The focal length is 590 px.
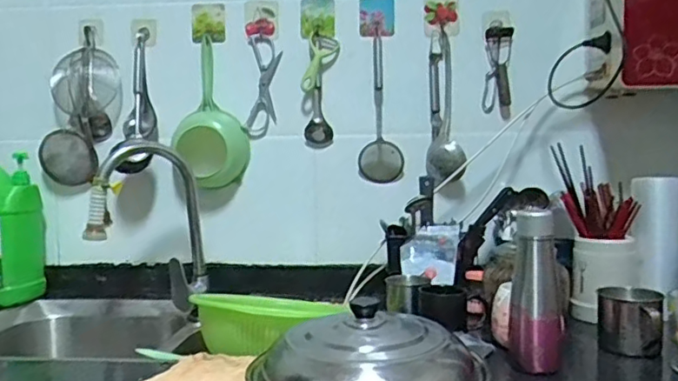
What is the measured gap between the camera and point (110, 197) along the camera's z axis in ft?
4.313

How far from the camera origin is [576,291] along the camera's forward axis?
3.441 ft

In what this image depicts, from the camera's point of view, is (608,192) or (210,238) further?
(210,238)

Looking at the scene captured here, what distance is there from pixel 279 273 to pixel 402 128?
0.433 m

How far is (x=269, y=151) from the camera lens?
1.290m

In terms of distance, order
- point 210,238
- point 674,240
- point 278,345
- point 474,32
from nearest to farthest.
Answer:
point 278,345 < point 674,240 < point 474,32 < point 210,238

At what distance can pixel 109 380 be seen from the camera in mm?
1314

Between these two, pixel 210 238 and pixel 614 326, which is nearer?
pixel 614 326

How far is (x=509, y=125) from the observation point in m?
1.188

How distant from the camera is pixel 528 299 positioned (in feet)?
2.613

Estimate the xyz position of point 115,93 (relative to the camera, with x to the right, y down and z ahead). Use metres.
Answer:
(-0.490, -0.212, 1.283)

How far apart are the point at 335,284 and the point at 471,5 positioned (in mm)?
648

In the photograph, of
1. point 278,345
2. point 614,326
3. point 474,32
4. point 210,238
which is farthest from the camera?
point 210,238

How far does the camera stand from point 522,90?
1176 millimetres

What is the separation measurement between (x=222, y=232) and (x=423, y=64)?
0.572 meters

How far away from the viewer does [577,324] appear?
3.462 ft

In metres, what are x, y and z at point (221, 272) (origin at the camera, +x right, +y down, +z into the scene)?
(-0.272, 0.190, 1.354)

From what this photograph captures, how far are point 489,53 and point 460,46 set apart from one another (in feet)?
0.201

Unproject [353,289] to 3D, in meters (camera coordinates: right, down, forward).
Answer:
(0.030, 0.206, 1.225)

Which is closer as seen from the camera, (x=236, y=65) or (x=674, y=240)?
(x=674, y=240)

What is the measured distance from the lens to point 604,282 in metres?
1.042

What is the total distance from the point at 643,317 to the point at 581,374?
0.226 metres

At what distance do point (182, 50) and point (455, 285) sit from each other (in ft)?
2.498
